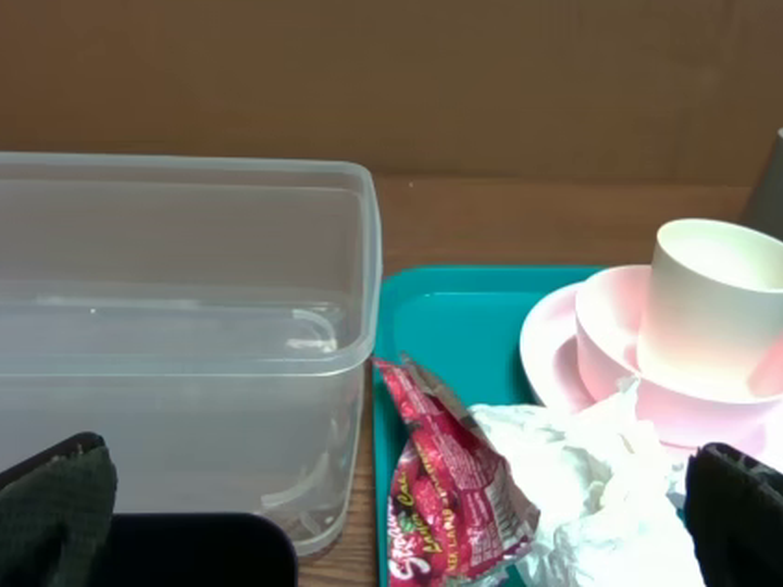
1. fingers to the teal tray seen at x=452, y=308 how far
Give it in mm. A rough figure will do.
321 mm
2. Are the gripper fingertips closer than 410 mm to the bowl seen at x=700, y=413? Reply YES or NO.
YES
3. The gripper must shift which way to line up with the red snack wrapper seen at x=461, y=523, left or right?
right
4. Along the approach direction, how far must the gripper still advance to reach the red snack wrapper seen at x=461, y=523? Give it in mm. A rough figure will do.
98 mm
